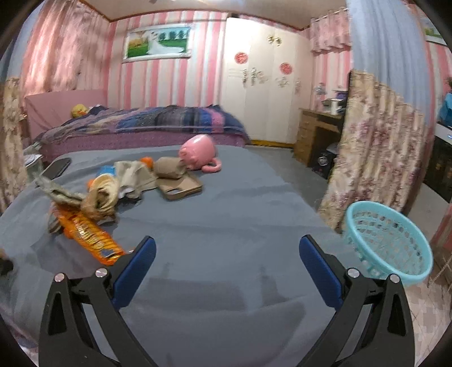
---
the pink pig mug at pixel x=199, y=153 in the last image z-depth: 392 mm
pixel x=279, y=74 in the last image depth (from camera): 2305 mm
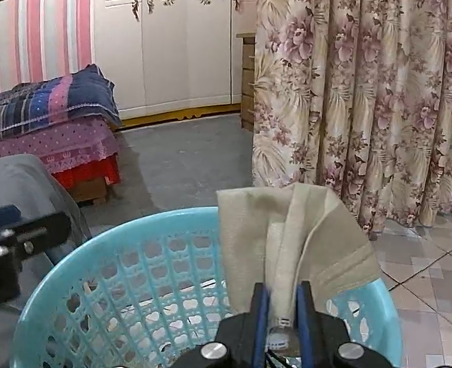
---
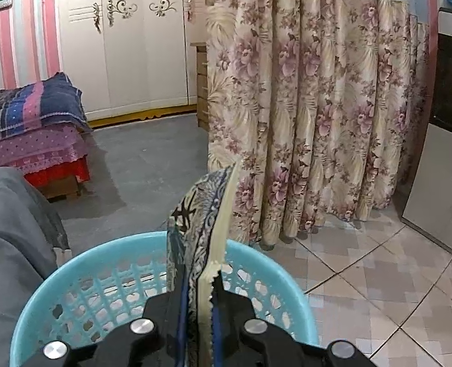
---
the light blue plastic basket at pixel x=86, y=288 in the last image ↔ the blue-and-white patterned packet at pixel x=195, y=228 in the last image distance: 214 mm
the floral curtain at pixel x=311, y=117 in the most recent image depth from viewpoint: 815 mm
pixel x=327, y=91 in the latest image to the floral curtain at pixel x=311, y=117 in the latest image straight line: 102 mm
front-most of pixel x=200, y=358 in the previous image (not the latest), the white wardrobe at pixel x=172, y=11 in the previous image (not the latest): pixel x=200, y=358 in the previous image (not the latest)
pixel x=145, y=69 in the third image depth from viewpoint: 2506 mm
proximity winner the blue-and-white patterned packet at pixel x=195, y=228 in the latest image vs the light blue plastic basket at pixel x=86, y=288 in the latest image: the blue-and-white patterned packet
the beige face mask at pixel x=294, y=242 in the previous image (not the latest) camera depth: 131 mm
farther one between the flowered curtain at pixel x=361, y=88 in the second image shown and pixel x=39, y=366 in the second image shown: the flowered curtain at pixel x=361, y=88 in the second image shown
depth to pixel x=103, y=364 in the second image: 237 mm
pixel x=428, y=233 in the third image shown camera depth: 1080 mm
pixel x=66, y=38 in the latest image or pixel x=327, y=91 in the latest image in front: pixel x=327, y=91 in the latest image
